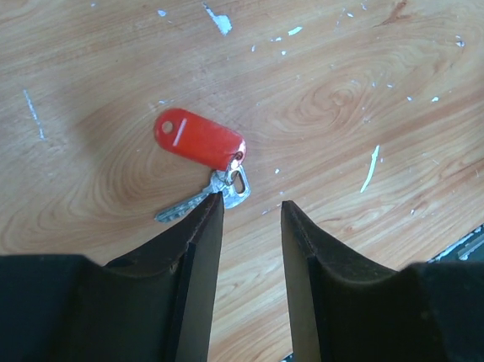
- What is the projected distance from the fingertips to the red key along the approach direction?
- Looks like 3.4cm.
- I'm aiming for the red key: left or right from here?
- Left, that's it.
